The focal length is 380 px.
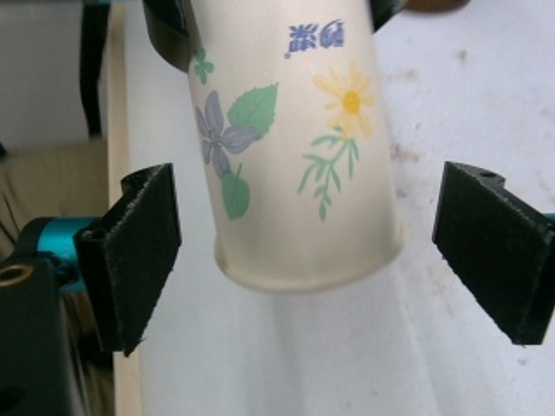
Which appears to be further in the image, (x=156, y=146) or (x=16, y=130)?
(x=16, y=130)

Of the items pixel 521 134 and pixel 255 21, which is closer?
pixel 255 21

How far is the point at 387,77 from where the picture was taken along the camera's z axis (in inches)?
11.14

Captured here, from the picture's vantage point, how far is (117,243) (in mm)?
77

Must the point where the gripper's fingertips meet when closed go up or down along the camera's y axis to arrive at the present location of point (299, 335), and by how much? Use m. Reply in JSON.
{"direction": "down", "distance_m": 0.058}

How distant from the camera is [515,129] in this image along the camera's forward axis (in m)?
0.265

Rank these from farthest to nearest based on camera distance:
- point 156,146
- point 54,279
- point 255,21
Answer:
point 156,146 → point 255,21 → point 54,279

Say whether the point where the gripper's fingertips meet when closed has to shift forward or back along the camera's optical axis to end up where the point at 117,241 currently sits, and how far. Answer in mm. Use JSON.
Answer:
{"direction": "back", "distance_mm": 35}

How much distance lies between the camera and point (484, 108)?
0.273 metres

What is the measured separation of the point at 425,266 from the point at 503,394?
0.072 m

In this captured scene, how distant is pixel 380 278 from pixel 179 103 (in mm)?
178

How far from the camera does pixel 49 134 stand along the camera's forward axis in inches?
44.23

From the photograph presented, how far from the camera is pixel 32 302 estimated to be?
6.1 cm

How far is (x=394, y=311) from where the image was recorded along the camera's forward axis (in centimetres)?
20.3

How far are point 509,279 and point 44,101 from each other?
4.621ft

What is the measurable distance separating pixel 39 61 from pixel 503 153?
1490mm

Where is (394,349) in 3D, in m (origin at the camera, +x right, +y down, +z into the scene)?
(0.061, 0.073, 0.194)

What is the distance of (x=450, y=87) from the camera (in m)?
0.281

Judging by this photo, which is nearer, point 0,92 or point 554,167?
point 554,167

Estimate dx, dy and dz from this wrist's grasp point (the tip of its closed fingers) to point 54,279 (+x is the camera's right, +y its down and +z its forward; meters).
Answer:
(-0.049, 0.004, -0.045)

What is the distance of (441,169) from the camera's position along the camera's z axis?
24.7 cm

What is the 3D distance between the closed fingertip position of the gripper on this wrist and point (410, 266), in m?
0.125

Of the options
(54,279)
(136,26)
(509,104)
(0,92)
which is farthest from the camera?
(0,92)

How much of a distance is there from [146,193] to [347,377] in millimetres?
146

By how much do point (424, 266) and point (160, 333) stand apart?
0.491 ft

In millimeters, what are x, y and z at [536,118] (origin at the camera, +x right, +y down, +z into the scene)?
(187, -64, 270)

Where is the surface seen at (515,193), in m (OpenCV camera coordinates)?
(0.152, -0.009, 0.239)
